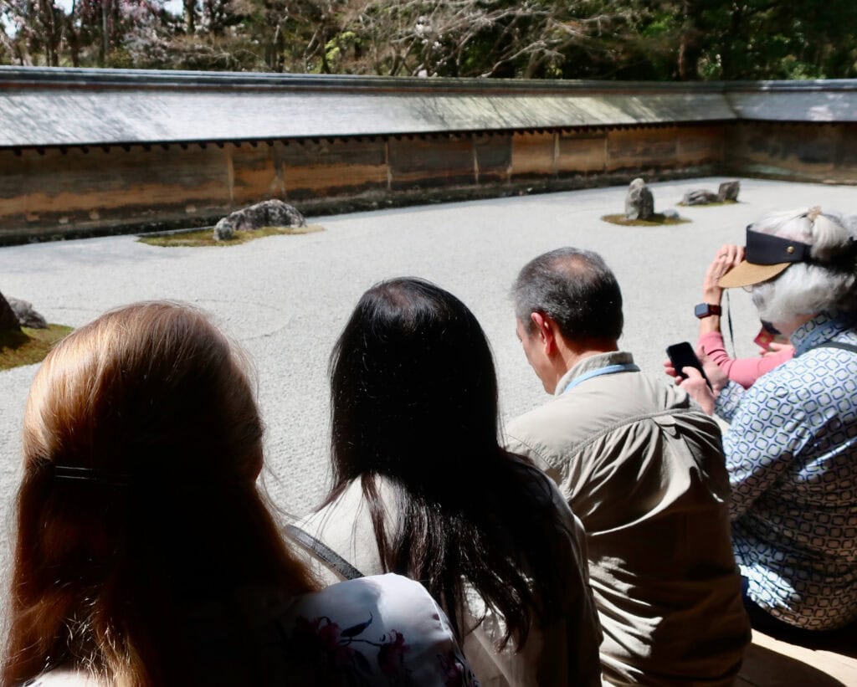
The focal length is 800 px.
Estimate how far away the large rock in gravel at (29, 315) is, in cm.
578.9
